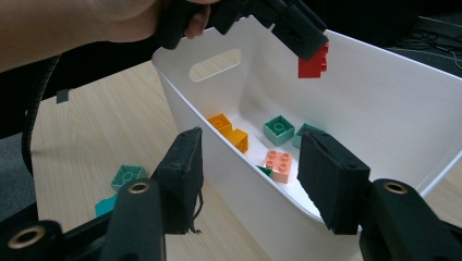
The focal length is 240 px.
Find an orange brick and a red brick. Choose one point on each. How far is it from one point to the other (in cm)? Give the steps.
Orange brick: at (229, 129), depth ≈ 33.3 cm
Red brick: at (314, 62), depth ≈ 19.5 cm
Gap in the image plane ≈ 9.0 cm
Depth gap = 33.3 - 19.5 = 13.8 cm
Total distance = √(gap in the image plane² + depth gap²) = √(9.0² + 13.8²) = 16.5 cm
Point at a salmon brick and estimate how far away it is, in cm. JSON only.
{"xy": [279, 162], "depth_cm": 28.8}
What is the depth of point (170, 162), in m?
0.074
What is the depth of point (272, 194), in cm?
12.3
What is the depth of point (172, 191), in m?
0.072
